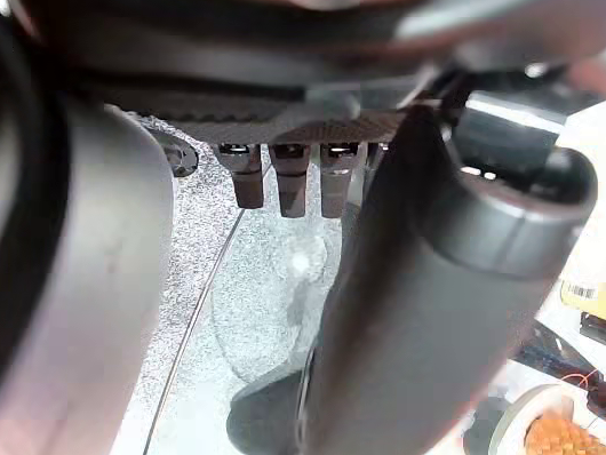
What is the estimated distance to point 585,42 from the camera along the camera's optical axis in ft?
0.16

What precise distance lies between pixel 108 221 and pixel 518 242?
77mm

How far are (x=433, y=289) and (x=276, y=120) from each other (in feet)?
0.15

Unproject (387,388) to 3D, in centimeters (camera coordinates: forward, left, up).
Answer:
(7.4, -1.8, -3.4)

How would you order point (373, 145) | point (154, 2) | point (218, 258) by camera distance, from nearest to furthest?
1. point (154, 2)
2. point (373, 145)
3. point (218, 258)

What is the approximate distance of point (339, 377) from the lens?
79mm

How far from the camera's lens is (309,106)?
6.8 cm

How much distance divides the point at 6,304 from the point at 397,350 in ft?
0.23

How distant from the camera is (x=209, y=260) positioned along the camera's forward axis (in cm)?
65.7

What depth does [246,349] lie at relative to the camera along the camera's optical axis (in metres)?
0.72

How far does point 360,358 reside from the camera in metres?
0.07

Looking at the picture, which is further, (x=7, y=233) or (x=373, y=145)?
(x=373, y=145)

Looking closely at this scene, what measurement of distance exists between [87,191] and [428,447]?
3.80 inches

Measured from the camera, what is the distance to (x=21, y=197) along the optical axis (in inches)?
2.49

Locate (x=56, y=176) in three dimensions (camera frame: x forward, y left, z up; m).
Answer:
(0.067, 0.047, 0.010)

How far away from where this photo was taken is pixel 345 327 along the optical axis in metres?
0.07

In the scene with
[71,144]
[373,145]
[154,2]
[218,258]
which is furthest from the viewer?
[218,258]

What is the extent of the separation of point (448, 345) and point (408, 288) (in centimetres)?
1.5

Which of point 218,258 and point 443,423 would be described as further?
point 218,258

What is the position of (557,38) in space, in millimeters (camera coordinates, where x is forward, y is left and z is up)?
(50, -37, 27)

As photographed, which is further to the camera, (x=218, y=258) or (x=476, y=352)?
(x=218, y=258)

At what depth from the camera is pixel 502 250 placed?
5.3 centimetres

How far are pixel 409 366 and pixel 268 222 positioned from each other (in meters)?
0.62
